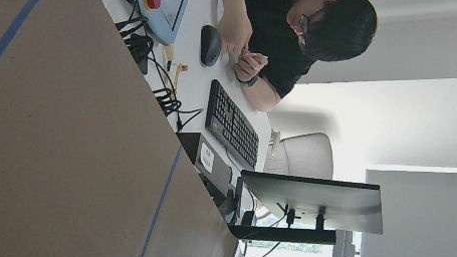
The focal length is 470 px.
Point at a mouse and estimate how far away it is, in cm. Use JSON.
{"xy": [211, 39], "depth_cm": 120.4}
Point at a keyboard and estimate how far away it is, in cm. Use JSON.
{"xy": [226, 121], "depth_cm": 135.1}
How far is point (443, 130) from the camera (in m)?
2.461
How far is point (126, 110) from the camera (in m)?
0.706
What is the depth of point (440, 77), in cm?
215.5
